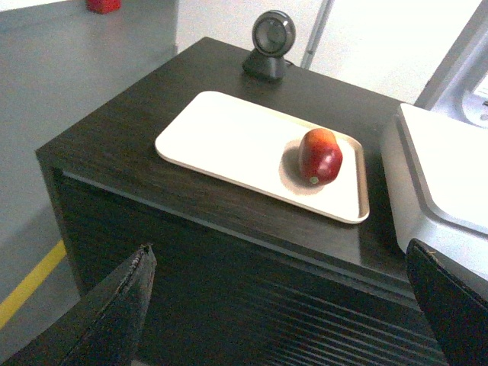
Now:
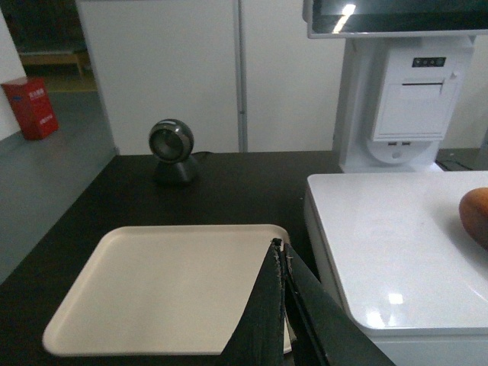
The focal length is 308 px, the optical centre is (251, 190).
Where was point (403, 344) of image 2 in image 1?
[465, 234]
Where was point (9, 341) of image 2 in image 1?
[124, 136]
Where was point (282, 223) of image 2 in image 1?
[355, 140]
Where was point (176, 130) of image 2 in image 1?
[284, 24]
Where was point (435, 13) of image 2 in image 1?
out of view
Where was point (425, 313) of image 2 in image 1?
out of view
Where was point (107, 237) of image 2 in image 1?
[204, 93]
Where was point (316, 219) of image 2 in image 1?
[402, 136]
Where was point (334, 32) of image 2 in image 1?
out of view
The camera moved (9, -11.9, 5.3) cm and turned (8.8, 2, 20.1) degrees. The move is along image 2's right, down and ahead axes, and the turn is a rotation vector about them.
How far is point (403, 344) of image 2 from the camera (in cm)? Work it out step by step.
Same point in image 1: (465, 234)
Lens distortion: small
With the camera's turn undone = (465, 234) rotated by (-8.8, -2, -20.1) degrees = (463, 206)
Disparity in y = 206 - 344 = -138 px
Pixels from centre = 206 - 190 = 16 px
Depth = (focal length * move down - pixels from centre * move ahead) / disparity = (308 * (-11.9) - 16 * 5.3) / (-138) = (-3665.2 - 84.8) / (-138) = -3750 / (-138) = 27.2 cm
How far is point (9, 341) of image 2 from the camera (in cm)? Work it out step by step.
Same point in image 1: (124, 136)
Lens distortion: small
With the camera's turn undone = (124, 136) rotated by (-8.8, -2, -20.1) degrees = (109, 232)
Disparity in y = 232 - 341 = -109 px
Pixels from centre = 232 - 190 = 42 px
Depth = (focal length * move down - pixels from centre * move ahead) / disparity = (308 * (-11.9) - 42 * 5.3) / (-109) = (-3665.2 - 222.6) / (-109) = -3887.8 / (-109) = 35.7 cm
